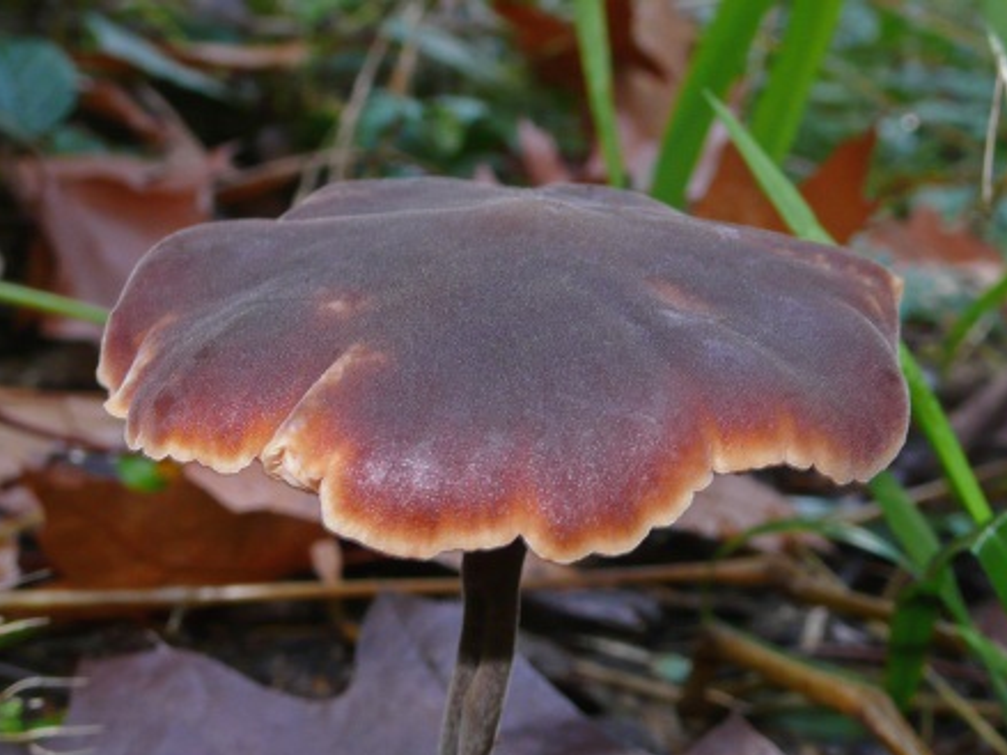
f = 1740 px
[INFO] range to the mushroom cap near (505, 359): 98 millimeters
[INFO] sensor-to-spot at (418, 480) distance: 94 millimeters
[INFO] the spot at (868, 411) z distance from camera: 102 millimeters
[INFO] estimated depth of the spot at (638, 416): 96 millimeters
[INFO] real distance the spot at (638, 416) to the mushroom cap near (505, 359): 8 millimeters
